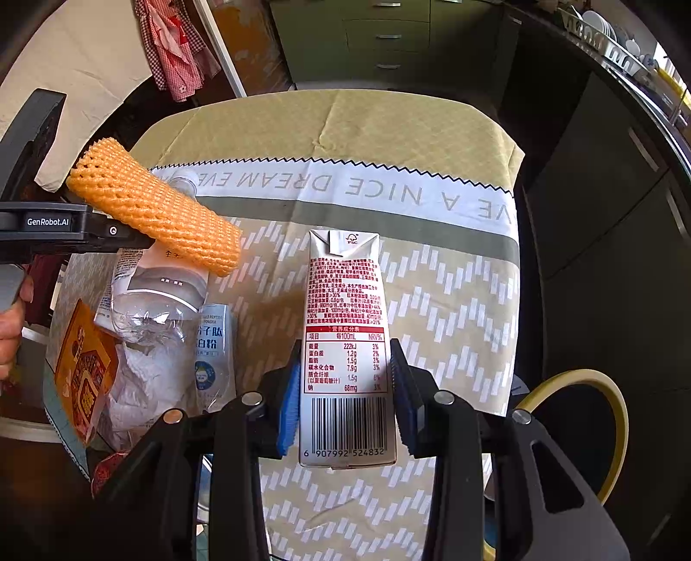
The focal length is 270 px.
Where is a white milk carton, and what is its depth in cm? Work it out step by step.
Pixel: (345, 341)
Edge pixels: (302, 349), (389, 348)
Apparent size = √((389 - 302)² + (349 - 348)²) = 87 px
True size ≈ 3.5 cm
Depth = focal length · true size / apparent size = 270 · 3.5 / 87 = 10.9 cm
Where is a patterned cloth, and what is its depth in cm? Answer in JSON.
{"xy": [453, 302], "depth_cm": 17.3}
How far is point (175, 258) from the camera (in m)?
0.163
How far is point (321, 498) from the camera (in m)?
0.137
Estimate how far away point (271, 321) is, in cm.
18.4
